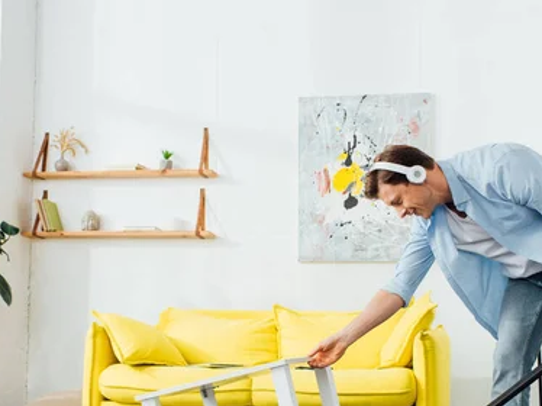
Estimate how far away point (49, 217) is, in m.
4.168
